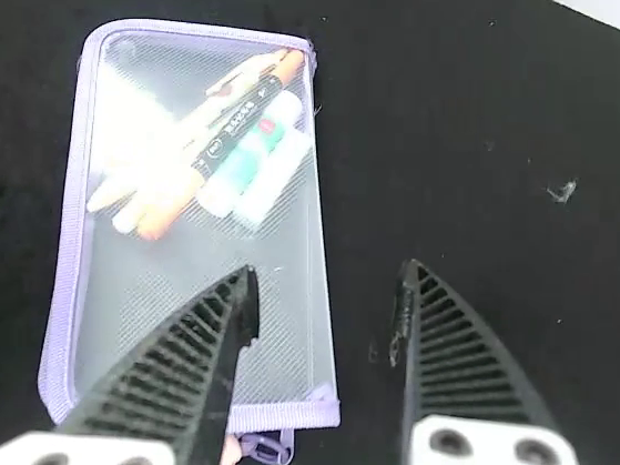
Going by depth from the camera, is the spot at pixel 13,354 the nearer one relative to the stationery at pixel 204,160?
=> Yes.
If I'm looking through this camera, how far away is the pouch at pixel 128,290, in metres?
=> Along the camera's viewing axis, the pouch at pixel 128,290 is 0.240 m out.
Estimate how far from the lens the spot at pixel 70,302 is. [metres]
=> From the viewpoint of this photo, the spot at pixel 70,302 is 0.221 m away.
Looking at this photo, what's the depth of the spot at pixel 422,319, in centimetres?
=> In this image, the depth of the spot at pixel 422,319 is roughly 11.2 cm.
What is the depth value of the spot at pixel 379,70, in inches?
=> In this image, the depth of the spot at pixel 379,70 is roughly 12.5 in.
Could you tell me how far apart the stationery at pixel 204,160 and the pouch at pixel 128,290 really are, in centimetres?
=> A straight line from the stationery at pixel 204,160 to the pouch at pixel 128,290 would be 7.8 cm long.
